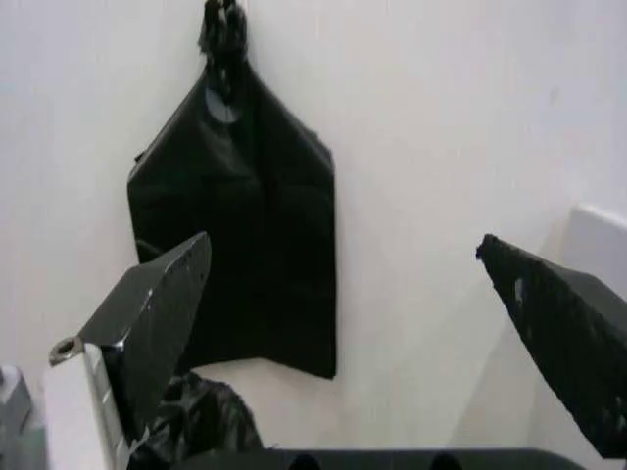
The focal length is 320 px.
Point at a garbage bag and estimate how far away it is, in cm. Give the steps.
Pixel: (233, 170)
Endpoints: (128, 191), (333, 187)
Apparent size = √((333 − 128)² + (191 − 187)²) = 205 px
Actual size ≈ 29.6 cm
Distance = focal length × actual size / apparent size = 320 × 29.6 / 205 = 46.2 cm
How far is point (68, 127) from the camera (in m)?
0.49
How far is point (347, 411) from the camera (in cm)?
57.5
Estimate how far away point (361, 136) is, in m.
0.47
